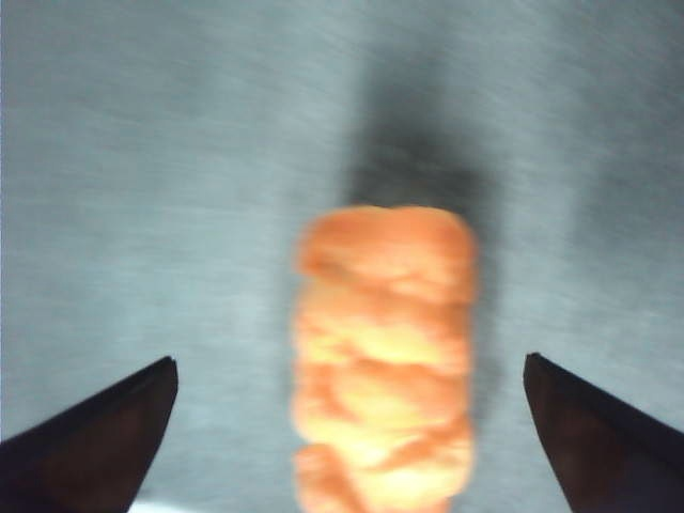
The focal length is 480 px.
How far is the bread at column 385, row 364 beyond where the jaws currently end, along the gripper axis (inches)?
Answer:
Roughly 0.4 in
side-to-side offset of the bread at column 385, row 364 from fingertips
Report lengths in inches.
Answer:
Right 0.3 in
